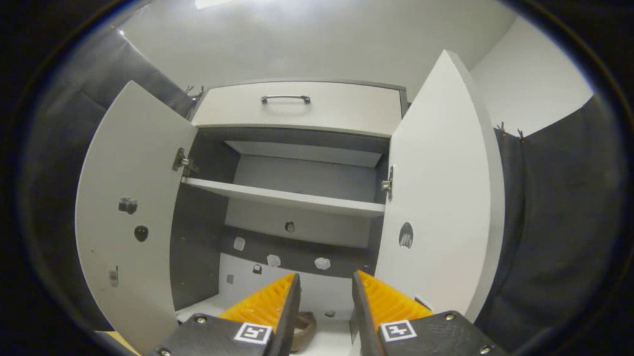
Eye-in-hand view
> Camera-to-spot at pixel (157, 186) range? [centimeters]
32.9 cm
> Locate the drawer handle and estimate the distance from the camera (centimeters).
(285, 98), 42.1 cm
> the depth at the spot at pixel (290, 127)? [centimeters]
40.2 cm
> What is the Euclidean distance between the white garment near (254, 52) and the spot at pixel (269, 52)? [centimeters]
Can't see any white garment
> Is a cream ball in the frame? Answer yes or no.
No
